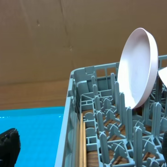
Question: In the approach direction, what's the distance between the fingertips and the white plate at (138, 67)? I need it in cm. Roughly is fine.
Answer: 28 centimetres

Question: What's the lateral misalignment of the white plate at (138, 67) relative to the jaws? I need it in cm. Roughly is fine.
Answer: right 11 centimetres

